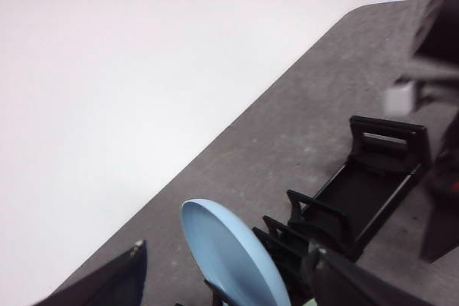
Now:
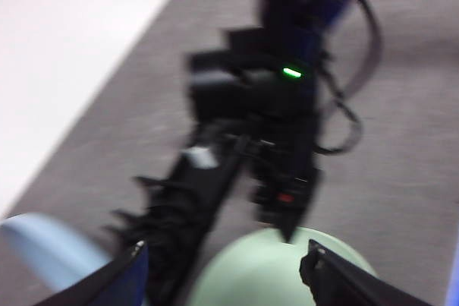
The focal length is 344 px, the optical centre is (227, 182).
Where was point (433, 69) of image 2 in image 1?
out of view
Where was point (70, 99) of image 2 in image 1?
[227, 109]
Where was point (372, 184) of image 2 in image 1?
out of view
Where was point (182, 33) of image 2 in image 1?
[344, 63]
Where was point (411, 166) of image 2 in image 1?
out of view
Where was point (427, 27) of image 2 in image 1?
out of view
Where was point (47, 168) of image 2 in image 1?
[194, 166]
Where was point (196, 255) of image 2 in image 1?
hidden
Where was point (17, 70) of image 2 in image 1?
[195, 78]
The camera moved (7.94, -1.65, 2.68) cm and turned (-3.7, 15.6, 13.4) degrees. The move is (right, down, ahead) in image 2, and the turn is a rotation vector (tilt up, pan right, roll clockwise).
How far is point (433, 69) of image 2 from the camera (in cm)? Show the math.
Same point in image 1: out of view, so can't triangulate
Depth by eye ≈ 46.6 cm
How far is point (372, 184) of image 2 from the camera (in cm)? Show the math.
Same point in image 1: out of view, so can't triangulate
Depth by eye ≈ 41.7 cm
